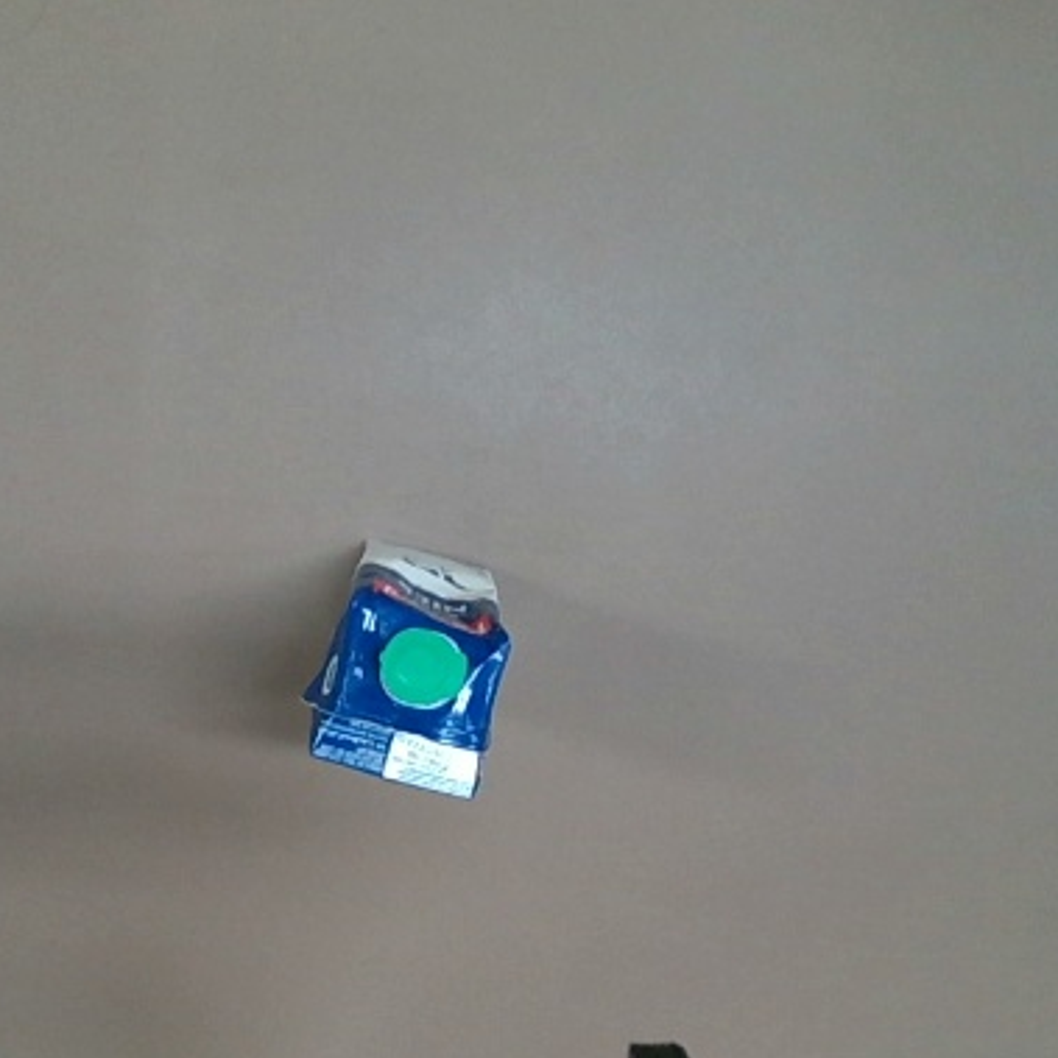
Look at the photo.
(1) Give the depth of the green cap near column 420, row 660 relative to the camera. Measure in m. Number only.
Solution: 0.439
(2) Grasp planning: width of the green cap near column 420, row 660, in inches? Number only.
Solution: 1.4
